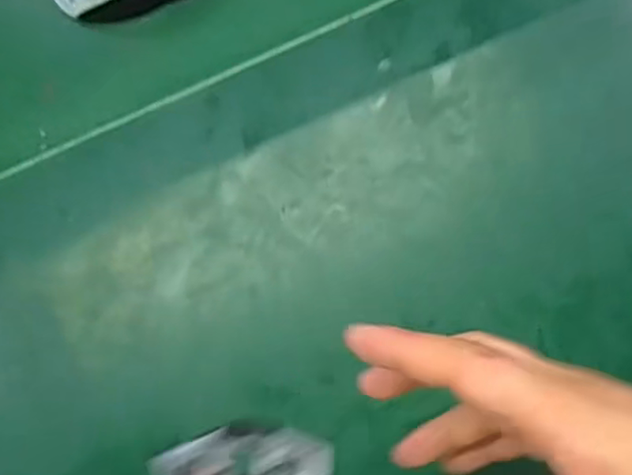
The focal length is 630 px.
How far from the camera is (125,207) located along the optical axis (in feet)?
1.347

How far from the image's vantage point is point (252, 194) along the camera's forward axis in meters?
0.397

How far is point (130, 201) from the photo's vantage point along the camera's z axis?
411 millimetres

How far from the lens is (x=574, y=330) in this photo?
1.142 ft

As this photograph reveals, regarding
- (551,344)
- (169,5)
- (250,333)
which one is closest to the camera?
(551,344)

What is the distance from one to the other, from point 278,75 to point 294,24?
43 millimetres

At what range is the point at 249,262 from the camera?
391mm

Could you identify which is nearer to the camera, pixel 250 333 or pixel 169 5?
pixel 250 333

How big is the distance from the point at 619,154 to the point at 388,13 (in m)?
0.161

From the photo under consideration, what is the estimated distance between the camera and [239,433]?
21.9cm

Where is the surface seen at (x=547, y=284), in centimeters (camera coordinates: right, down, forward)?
(13.6, 2.7, 35.7)

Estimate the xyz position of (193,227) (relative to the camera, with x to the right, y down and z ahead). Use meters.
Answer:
(-0.071, -0.004, 0.400)

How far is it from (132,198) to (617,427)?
12.27 inches

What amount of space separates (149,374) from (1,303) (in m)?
0.098

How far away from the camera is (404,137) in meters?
0.388

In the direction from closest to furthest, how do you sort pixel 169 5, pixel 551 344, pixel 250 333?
pixel 551 344, pixel 250 333, pixel 169 5

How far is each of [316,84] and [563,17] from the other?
15.0 cm

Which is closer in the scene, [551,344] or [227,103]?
[551,344]

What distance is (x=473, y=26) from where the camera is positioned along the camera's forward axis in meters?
0.387

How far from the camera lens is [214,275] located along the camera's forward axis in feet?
1.297

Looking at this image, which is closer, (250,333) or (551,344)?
(551,344)

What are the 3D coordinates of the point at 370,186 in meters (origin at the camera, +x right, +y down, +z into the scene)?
(0.034, -0.029, 0.387)

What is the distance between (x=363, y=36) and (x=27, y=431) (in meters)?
0.316
